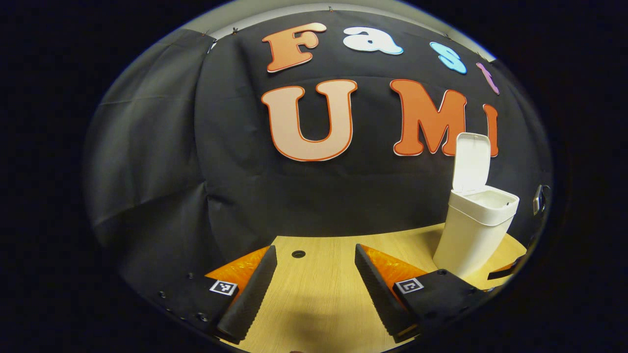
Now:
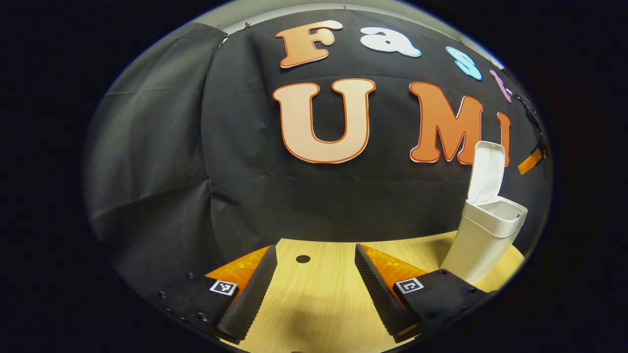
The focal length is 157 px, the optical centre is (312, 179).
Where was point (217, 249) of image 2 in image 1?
[216, 248]
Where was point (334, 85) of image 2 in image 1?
[318, 87]
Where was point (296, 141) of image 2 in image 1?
[285, 142]
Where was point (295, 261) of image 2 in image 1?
[291, 257]
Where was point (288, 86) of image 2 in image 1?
[275, 90]
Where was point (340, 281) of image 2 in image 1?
[336, 274]
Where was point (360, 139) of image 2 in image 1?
[345, 137]
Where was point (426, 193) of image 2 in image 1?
[413, 185]
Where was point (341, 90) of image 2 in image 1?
[325, 92]
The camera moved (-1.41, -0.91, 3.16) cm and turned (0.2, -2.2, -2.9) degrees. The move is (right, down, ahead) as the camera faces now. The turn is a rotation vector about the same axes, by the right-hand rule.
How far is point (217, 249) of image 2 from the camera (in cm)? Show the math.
Same point in image 1: (216, 248)
Lens distortion: too large to triangulate
Estimated depth ≈ 47.3 cm
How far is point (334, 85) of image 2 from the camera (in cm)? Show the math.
Same point in image 1: (318, 87)
Lens distortion: too large to triangulate
Estimated depth ≈ 39.9 cm
